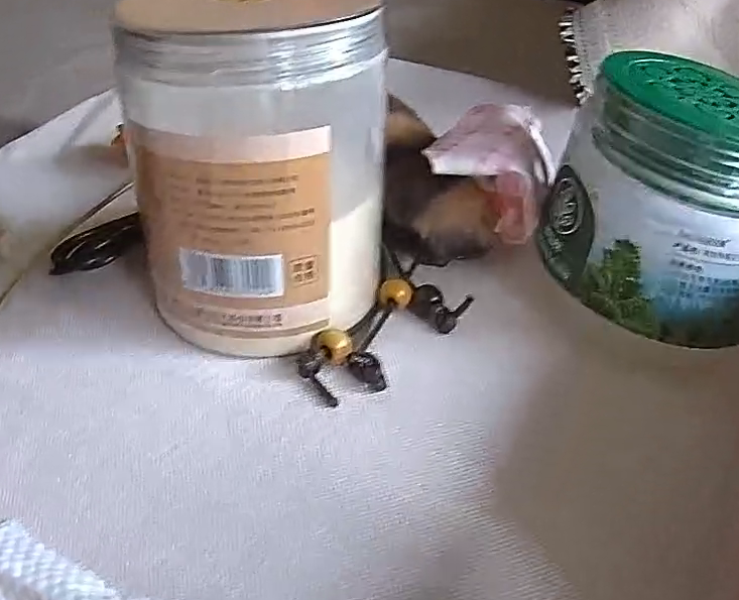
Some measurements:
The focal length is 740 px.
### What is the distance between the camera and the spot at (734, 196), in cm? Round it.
19 cm

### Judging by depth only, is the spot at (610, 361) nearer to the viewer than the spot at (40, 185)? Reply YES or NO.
YES

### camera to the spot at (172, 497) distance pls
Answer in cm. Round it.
18 cm

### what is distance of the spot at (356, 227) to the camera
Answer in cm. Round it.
21 cm

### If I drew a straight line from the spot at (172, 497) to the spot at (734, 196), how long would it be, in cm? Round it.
17 cm

